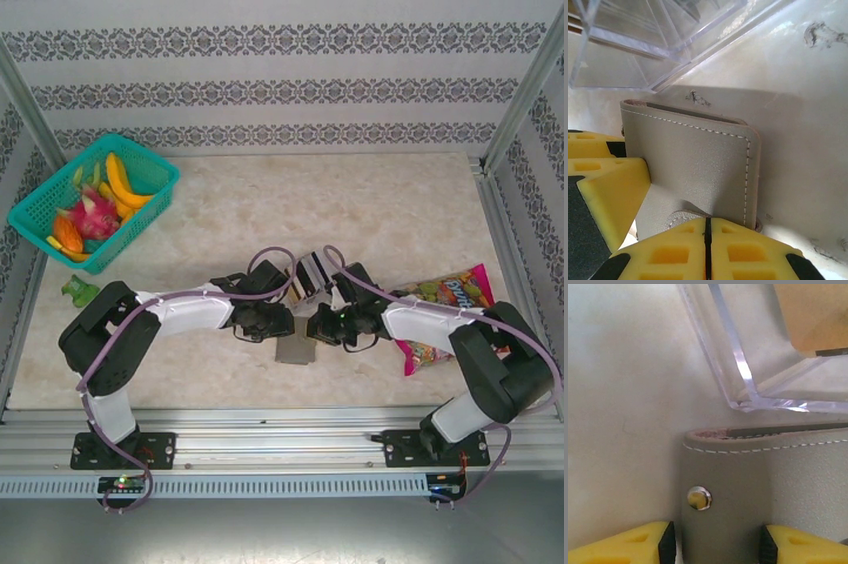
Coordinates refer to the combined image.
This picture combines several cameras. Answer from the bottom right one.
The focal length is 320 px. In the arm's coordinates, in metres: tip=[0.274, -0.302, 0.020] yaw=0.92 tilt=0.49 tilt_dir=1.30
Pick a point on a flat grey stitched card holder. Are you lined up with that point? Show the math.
Flat grey stitched card holder: pixel (818, 485)
Spot straight below the gripper: (718, 538)
Error right in the image ≈ 0.028 m
Error up in the image ≈ 0.016 m
Image right, in the arm's axes = (cos(yaw), sin(yaw)) = (cos(0.92), sin(0.92)) = (0.606, 0.796)
Image up, in the arm's axes = (-sin(yaw), cos(yaw)) = (-0.796, 0.606)
Move = error right · image right + error up · image up = 0.028 · (0.606, 0.796) + 0.016 · (-0.796, 0.606) = (0.004, 0.032) m
Target = tip + move = (0.274, -0.302) + (0.004, 0.032) = (0.278, -0.270) m
Distance to move = √(0.004² + 0.032²) = 0.032 m
Lined up (within 0.02 m)? 0.032 ≥ 0.02, so no
